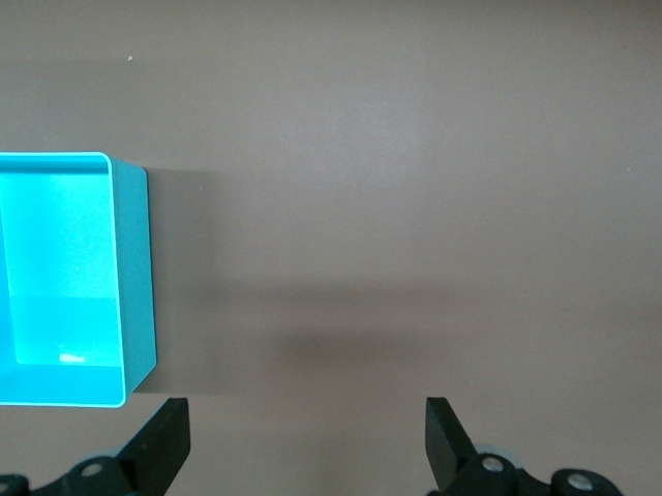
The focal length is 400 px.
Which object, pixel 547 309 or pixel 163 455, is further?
pixel 547 309

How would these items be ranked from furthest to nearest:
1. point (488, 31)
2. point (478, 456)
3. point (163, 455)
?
point (488, 31), point (163, 455), point (478, 456)

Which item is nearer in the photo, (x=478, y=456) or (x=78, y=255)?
(x=478, y=456)

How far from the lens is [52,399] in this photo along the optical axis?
525 mm

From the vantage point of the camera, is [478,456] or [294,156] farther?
[294,156]

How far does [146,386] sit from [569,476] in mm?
641

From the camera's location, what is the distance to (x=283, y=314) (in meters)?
0.587

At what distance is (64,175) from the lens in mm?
572

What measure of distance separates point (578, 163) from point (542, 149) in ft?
0.175

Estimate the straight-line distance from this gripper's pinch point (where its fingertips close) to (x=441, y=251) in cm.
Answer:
43.5

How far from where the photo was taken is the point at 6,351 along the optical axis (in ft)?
1.959

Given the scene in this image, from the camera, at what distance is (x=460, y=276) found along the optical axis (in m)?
0.568

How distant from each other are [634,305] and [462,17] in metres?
0.463

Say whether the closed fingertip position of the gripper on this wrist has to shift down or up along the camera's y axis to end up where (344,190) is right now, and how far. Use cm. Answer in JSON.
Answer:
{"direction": "up", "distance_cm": 14.8}

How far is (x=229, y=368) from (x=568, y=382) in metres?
0.503

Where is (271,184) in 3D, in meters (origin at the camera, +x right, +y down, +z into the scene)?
(-0.088, -0.095, 0.561)

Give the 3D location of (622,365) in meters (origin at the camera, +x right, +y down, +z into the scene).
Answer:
(0.417, 0.164, 0.576)

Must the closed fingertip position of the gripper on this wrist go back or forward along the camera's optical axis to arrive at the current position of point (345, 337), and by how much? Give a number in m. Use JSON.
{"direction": "forward", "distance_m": 0.424}

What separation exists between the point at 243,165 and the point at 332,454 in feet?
1.488

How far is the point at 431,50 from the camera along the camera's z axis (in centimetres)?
52.6

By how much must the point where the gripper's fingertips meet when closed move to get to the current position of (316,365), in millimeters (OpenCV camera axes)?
(-17, 106, 432)

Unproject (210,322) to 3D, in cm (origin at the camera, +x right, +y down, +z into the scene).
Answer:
(-18.4, 10.5, 59.4)

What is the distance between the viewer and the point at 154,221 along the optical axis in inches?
22.68

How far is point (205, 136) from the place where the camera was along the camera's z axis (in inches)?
21.86

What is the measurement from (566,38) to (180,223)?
22.73 inches

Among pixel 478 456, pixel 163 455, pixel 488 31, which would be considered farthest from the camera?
pixel 488 31

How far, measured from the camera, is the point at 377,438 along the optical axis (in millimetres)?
609
